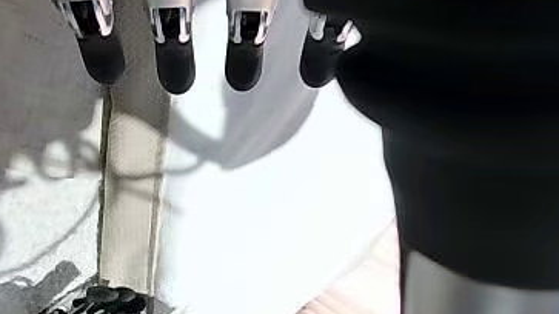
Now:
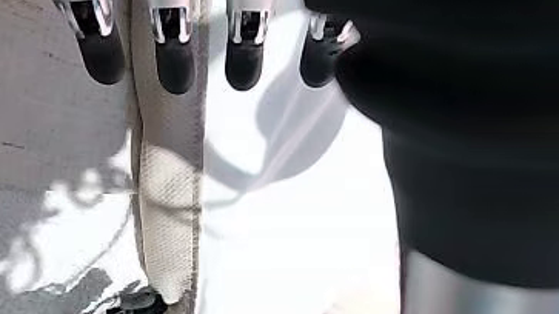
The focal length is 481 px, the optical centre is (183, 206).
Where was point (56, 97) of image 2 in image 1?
[34, 80]
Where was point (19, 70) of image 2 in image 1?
out of view
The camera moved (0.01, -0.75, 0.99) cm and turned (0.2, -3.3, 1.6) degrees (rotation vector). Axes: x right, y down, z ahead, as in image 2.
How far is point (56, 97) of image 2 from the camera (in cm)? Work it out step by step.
Match in image 1: (34, 80)
Lens distortion: small
Corrected for the turn = (34, 80) rotated by (-0.2, 3.3, -1.6) degrees = (61, 88)
Parallax in y = 88 − 97 = -9 px, too small to triangulate
Depth by eye ≈ 26.9 cm
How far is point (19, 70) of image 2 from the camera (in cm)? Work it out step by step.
Match in image 1: out of view, so can't triangulate
Depth by eye ≈ 25.3 cm
